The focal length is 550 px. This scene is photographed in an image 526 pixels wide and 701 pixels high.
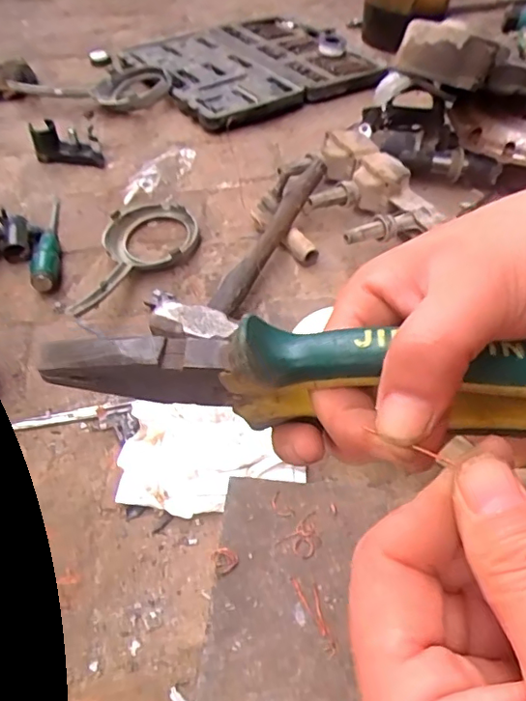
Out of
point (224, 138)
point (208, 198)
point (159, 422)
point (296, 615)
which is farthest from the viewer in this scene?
point (224, 138)

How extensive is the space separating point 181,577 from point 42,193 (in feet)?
1.758

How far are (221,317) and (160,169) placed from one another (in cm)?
30.3

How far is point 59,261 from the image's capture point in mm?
621

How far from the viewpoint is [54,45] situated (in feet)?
3.230

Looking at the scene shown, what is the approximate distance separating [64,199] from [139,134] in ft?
0.588

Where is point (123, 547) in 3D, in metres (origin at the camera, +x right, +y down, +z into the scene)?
(-0.110, 0.156, 0.435)

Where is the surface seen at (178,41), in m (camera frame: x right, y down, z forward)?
(-0.157, -0.577, 1.024)

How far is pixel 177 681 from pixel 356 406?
30.8 centimetres

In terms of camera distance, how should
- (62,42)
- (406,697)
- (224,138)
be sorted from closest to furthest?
(406,697) → (224,138) → (62,42)

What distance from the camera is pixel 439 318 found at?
15.1 centimetres

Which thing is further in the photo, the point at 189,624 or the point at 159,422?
the point at 159,422

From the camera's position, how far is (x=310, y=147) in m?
0.843

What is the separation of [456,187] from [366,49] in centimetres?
49.9

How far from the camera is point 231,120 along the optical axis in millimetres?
850

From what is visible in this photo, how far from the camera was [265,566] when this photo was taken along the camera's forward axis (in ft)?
1.218

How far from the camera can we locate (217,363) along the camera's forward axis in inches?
7.17

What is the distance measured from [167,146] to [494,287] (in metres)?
0.747

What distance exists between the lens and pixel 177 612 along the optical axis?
40.5 cm

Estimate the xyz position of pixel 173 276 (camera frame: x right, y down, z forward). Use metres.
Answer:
(-0.104, -0.086, 0.642)

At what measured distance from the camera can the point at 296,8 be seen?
1228mm

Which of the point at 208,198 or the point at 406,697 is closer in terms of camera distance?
the point at 406,697

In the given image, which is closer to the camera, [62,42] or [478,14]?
[62,42]
